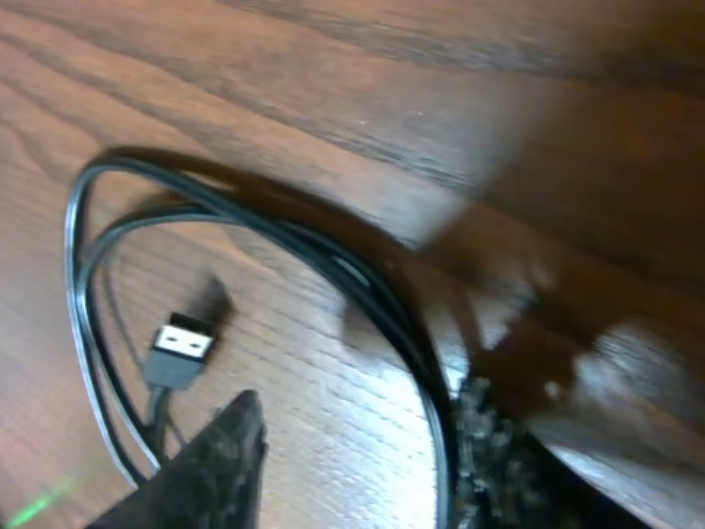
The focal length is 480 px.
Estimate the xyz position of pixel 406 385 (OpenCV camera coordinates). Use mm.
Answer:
(12, 26, 103)

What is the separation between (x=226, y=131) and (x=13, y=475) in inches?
12.87

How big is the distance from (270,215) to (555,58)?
0.208 ft

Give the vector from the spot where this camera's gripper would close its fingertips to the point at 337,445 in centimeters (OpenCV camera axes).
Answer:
(-0.4, 1.2, 2.7)

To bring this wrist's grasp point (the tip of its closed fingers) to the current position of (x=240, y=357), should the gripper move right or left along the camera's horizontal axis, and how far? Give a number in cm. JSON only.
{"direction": "left", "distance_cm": 3.1}

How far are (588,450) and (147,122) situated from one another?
120mm

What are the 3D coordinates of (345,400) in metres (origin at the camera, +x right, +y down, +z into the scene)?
(-0.002, 0.032, 0.114)

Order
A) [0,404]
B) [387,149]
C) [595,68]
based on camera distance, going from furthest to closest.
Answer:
[0,404]
[387,149]
[595,68]

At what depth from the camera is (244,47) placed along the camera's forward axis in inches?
3.71

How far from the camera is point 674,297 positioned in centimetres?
6.9

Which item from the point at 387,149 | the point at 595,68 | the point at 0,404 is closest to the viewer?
the point at 595,68

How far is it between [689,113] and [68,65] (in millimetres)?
141

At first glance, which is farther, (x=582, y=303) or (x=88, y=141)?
(x=88, y=141)

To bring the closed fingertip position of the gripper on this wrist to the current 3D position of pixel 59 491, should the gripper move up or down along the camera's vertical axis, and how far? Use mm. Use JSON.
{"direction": "down", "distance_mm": 93}

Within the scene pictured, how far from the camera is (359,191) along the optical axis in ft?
0.301

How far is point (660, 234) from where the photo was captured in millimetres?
68

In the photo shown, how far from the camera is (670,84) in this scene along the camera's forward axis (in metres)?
0.061

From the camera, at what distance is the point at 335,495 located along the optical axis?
0.425 ft

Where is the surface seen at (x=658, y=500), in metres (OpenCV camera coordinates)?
(0.053, 0.040, 0.081)

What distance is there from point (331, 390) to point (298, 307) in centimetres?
2.2

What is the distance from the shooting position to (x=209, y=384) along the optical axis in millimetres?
144

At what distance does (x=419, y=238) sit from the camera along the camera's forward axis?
0.088 meters

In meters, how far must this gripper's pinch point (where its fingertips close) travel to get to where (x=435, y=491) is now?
0.030

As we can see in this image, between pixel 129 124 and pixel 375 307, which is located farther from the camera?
pixel 129 124

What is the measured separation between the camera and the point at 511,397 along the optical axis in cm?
9.0

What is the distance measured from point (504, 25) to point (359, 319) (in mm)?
61
